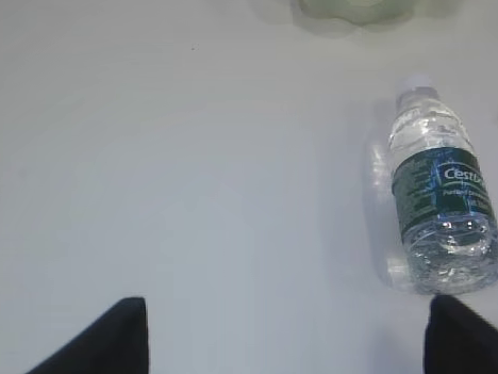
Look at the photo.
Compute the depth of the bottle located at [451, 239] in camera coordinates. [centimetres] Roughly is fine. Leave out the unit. 32
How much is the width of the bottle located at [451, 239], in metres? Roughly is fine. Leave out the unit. 0.06
